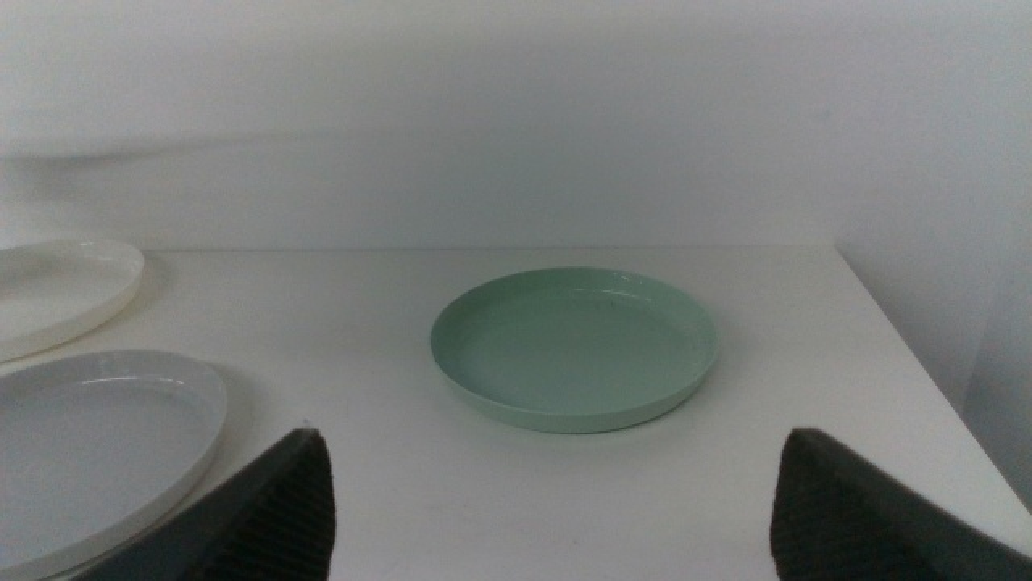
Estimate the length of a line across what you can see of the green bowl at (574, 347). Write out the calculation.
True size: about 18.3 cm
Opposite edges: (432, 350), (716, 350)
Apparent size = 716 - 432 = 284 px
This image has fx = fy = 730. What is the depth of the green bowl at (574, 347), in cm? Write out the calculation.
Depth = focal length * true size / apparent size = 730 * 18.3 / 284 = 47.0 cm
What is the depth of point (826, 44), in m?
0.559
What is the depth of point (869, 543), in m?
0.090
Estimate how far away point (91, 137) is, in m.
0.633
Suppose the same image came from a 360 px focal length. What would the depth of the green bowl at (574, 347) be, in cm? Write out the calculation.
Depth = focal length * true size / apparent size = 360 * 18.3 / 284 = 23.2 cm
